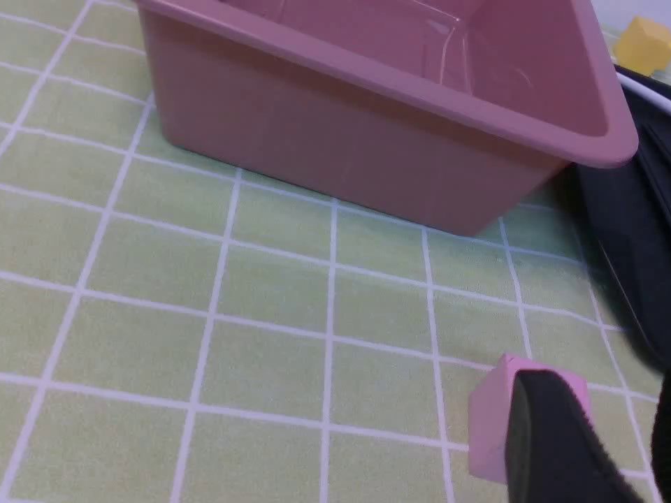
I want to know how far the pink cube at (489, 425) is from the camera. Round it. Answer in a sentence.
From the lens, the pink cube at (489, 425) is about 0.24 m away.
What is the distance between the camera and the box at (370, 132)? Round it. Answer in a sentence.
The distance between the lens and the box at (370, 132) is 0.27 m.
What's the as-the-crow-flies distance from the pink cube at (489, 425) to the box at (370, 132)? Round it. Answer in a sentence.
The distance separating the pink cube at (489, 425) and the box at (370, 132) is roughly 0.13 m.
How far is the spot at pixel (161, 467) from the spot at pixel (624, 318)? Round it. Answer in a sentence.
The real-world distance between the spot at pixel (161, 467) and the spot at pixel (624, 318) is approximately 0.24 m.
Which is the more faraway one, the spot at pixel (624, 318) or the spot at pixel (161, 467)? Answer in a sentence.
In terms of distance to the camera, between the spot at pixel (624, 318) and the spot at pixel (161, 467) the larger belongs to the spot at pixel (624, 318).
